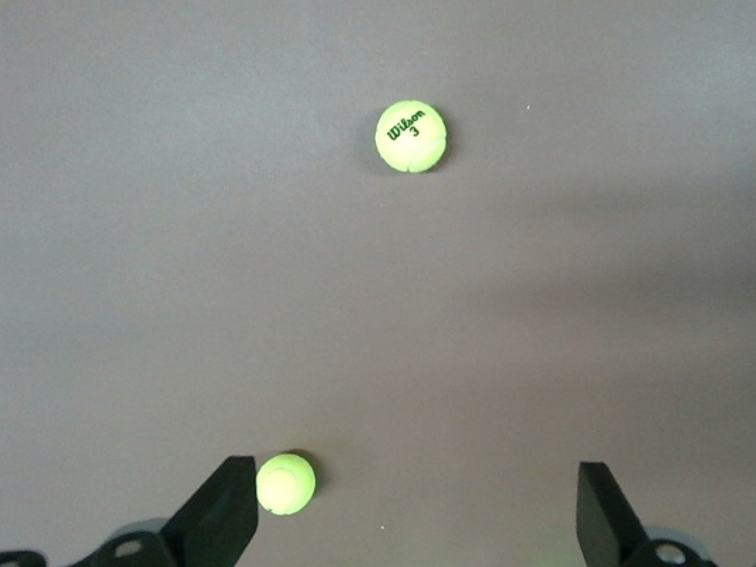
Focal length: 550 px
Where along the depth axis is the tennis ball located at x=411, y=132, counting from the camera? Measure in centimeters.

50.8

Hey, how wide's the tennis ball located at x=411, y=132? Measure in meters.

0.066

